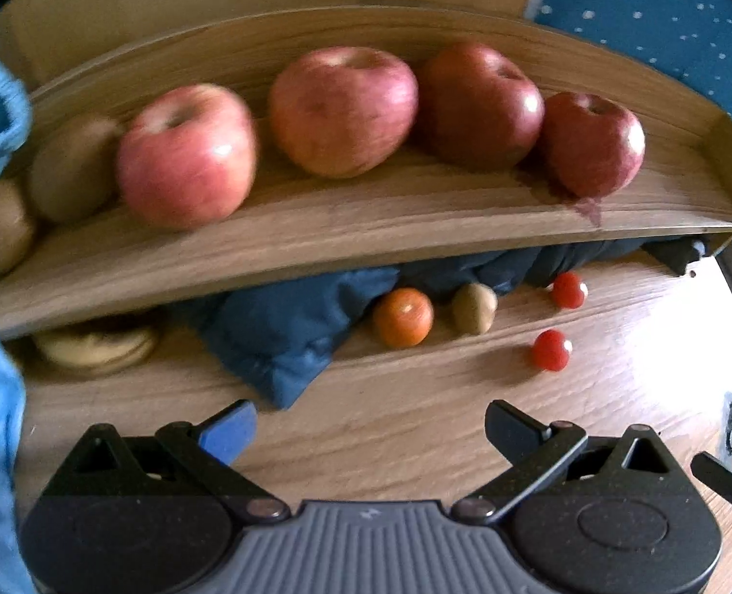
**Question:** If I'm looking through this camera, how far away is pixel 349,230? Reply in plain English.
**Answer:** Its depth is about 15.7 cm.

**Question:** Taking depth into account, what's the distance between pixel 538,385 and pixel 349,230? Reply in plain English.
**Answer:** I get 14.8 cm.

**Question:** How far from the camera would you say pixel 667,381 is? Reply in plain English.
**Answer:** Close to 20.3 cm.

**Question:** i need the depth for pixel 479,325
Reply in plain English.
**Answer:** That's 19.7 cm.

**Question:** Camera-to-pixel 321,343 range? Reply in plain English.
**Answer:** Roughly 18.8 cm.

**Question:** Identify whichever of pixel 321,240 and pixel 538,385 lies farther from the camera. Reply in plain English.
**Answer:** Pixel 538,385 is the farther one.

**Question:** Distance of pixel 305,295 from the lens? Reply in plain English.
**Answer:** About 16.5 cm.

